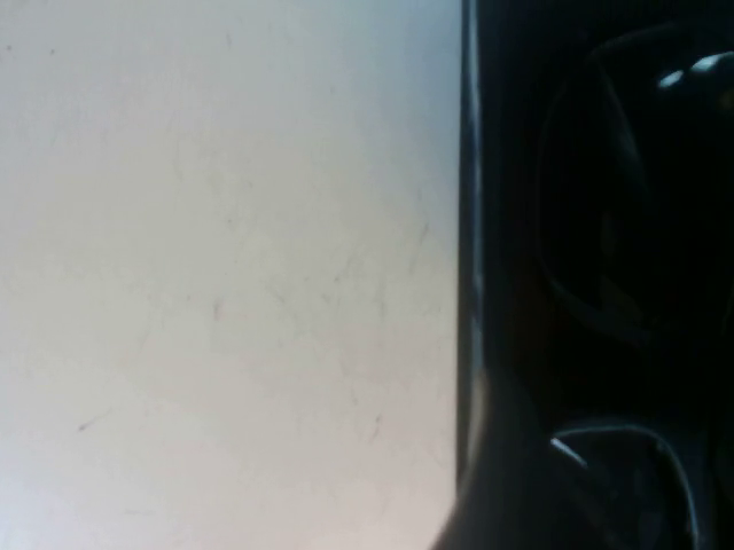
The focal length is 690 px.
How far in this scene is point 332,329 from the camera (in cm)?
16.3

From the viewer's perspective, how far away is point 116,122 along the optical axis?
16.3 cm

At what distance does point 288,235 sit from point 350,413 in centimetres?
4.5

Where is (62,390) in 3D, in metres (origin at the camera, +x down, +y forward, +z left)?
(0.025, 0.173, 0.074)

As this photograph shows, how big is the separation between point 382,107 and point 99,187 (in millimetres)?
69

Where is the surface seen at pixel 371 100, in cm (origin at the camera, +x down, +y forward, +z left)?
(-4.3, 15.6, -0.1)

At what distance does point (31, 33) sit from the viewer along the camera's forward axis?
16.4cm

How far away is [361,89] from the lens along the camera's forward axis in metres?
0.156

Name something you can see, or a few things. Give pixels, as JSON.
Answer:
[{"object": "glasses", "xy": [607, 195]}]

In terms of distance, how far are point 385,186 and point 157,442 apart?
8.4 centimetres

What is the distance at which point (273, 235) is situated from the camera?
6.38 inches

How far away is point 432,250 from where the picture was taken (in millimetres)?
158

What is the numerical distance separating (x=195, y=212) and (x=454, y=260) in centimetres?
6.2

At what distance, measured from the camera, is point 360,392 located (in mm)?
165

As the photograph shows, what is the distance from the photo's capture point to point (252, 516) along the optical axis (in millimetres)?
171
